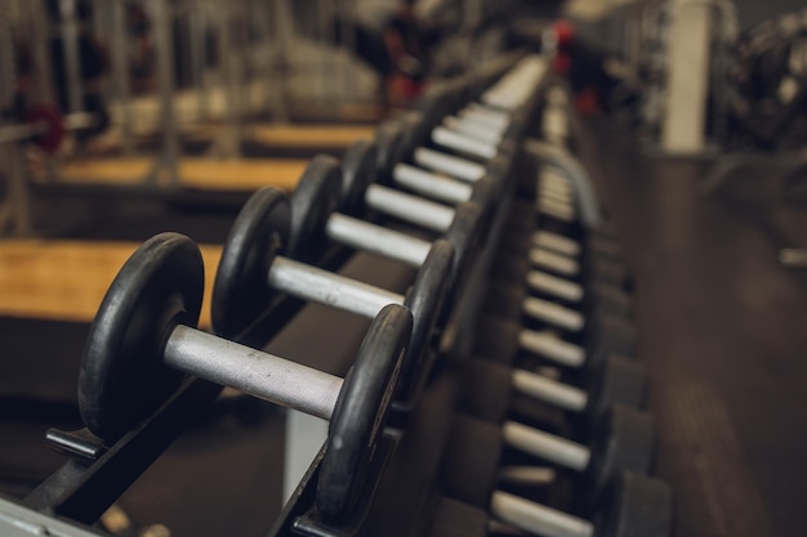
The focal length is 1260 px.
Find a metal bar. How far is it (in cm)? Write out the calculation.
Location: (253, 371)
Opposite edges: (166, 343), (335, 399)
Span in pixels = √((335 − 166)² + (399 − 343)²) = 178 px
Actual span ≈ 12.1 cm
Depth = focal length × actual span / span in pixels = 1260 × 12.1 / 178 = 85.7 cm
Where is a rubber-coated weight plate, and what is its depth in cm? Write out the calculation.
Location: (362, 415)
Opposite edges: (329, 520), (396, 307)
Span in pixels = √((396 − 329)² + (520 − 307)²) = 223 px
Actual span ≈ 13.8 cm
Depth = focal length × actual span / span in pixels = 1260 × 13.8 / 223 = 78.0 cm
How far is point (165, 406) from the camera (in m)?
0.87
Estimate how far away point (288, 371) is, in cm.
85.4
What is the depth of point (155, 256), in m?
0.83
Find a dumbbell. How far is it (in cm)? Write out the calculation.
Location: (179, 349)
Opposite edges: (94, 321), (383, 421)
Span in pixels = √((383 − 94)² + (421 − 321)²) = 306 px
Actual span ≈ 20.0 cm
Depth = focal length × actual span / span in pixels = 1260 × 20.0 / 306 = 82.4 cm
